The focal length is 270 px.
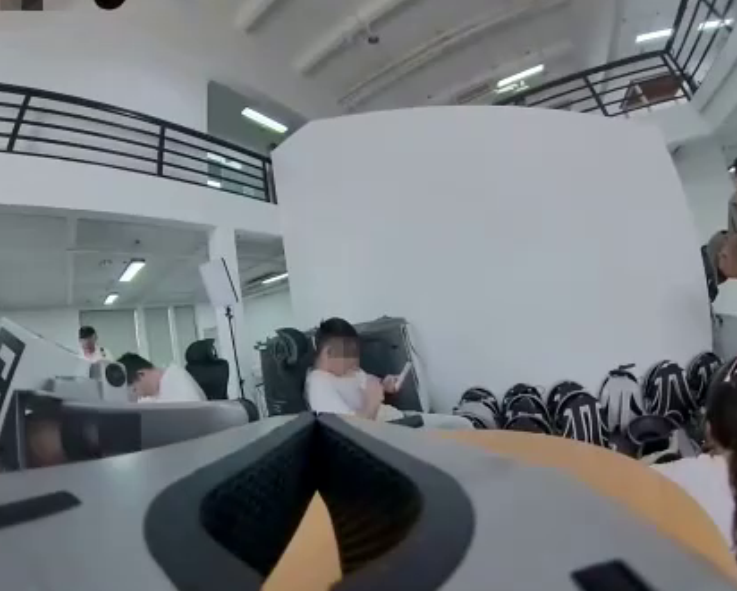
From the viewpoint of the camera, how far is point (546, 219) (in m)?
1.859

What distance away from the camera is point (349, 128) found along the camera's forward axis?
8.808 ft

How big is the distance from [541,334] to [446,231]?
3.522 ft

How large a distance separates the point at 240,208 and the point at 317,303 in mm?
1479

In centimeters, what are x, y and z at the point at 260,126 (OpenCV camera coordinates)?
(-177.5, -296.2, 395.5)

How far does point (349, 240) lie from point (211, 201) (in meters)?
1.612

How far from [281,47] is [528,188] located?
4.683m

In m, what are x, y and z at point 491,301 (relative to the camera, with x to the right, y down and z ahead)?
(0.959, 0.050, 2.089)

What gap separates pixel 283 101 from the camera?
12.591 feet

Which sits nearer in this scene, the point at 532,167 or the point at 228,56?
the point at 532,167

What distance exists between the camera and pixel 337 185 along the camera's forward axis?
2782 mm

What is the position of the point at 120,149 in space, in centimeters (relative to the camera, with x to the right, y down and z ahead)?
(-247.6, -153.7, 184.4)

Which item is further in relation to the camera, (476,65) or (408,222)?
(476,65)

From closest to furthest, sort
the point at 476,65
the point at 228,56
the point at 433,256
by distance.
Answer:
the point at 433,256 → the point at 228,56 → the point at 476,65

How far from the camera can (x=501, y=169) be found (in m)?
1.974

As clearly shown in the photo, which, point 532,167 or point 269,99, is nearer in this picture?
point 532,167

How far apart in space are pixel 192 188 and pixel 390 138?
2130 mm

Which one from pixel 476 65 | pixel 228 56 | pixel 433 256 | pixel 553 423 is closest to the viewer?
pixel 553 423

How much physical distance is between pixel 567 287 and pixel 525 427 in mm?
1016

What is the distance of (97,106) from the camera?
153.5 centimetres

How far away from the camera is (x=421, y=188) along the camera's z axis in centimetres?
230.1

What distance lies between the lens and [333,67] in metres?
4.077

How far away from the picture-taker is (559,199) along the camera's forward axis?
5.920 feet
